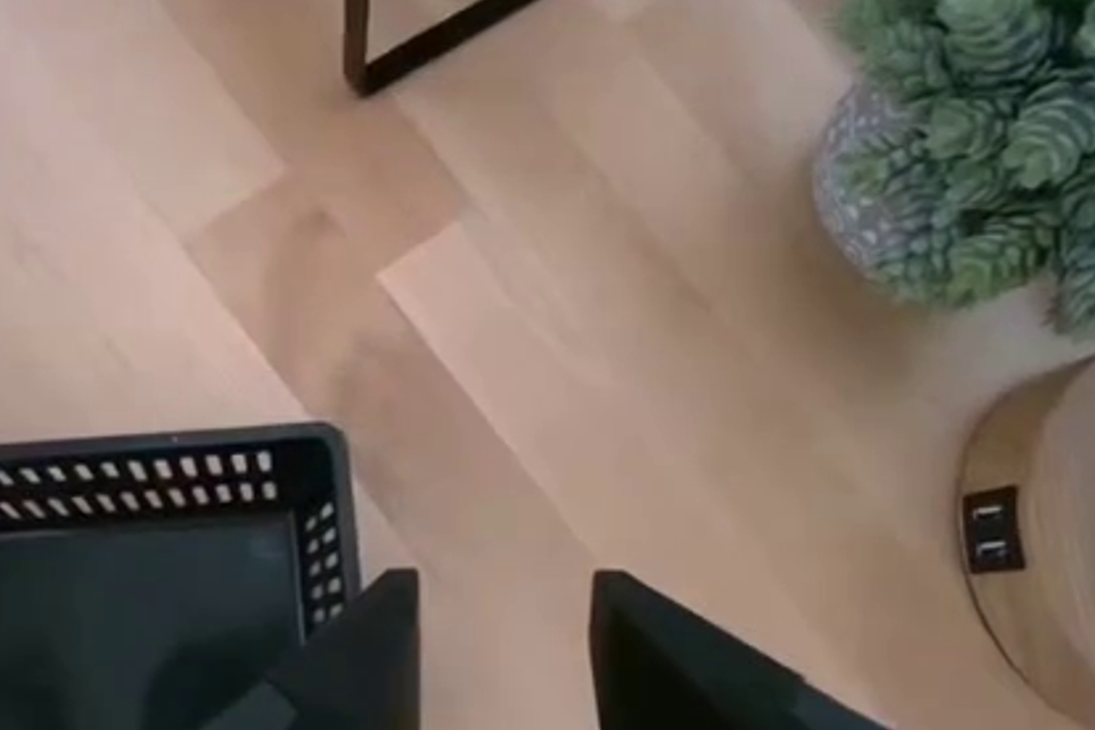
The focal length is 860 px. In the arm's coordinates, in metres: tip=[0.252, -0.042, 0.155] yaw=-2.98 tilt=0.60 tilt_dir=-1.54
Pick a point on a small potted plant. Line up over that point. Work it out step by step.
Small potted plant: at (1051, 146)
Where the gripper would land: (415, 651)
Error right in the image ≈ 0.154 m
Error up in the image ≈ 0.123 m
Image right, in the arm's axes = (cos(yaw), sin(yaw)) = (cos(-2.98), sin(-2.98)) = (-0.987, -0.161)
Image up, in the arm's axes = (-sin(yaw), cos(yaw)) = (0.161, -0.987)
Move = error right * image right + error up * image up = 0.154 * (-0.987, -0.161) + 0.123 * (0.161, -0.987) = (-0.132, -0.146) m
Target = tip + move = (0.252, -0.042) + (-0.132, -0.146) = (0.120, -0.188) m
Length of the move = sqrt((-0.132)^2 + (-0.146)^2) = 0.197 m
Lined up already (within 0.02 m)? 0.197 >= 0.02, so no
